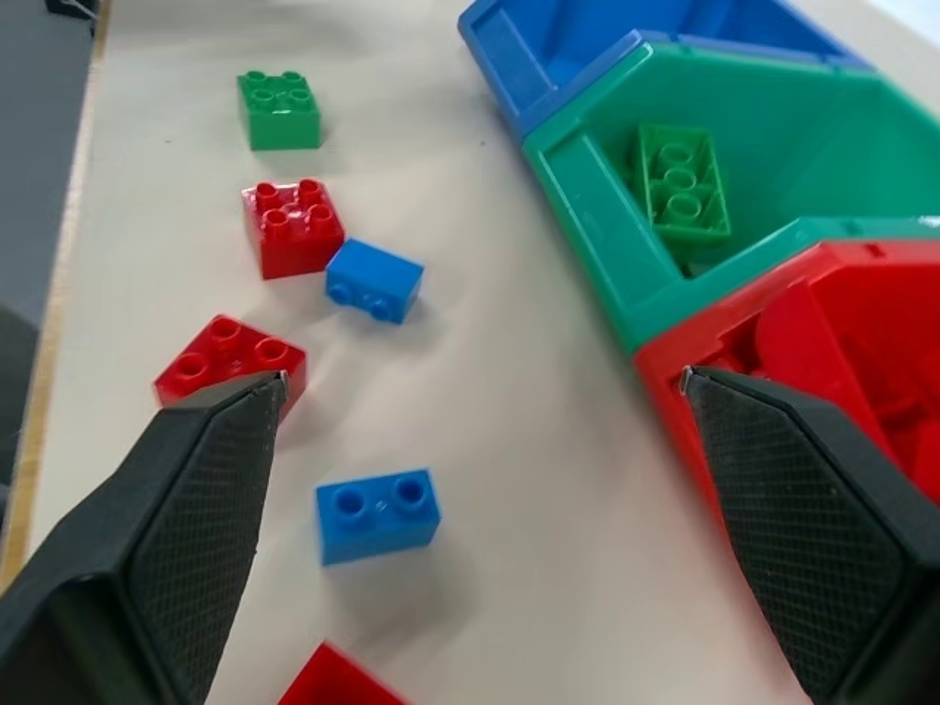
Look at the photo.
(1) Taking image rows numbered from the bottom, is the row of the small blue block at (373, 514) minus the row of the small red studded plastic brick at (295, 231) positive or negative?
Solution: negative
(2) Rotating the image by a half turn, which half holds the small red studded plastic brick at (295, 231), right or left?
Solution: right
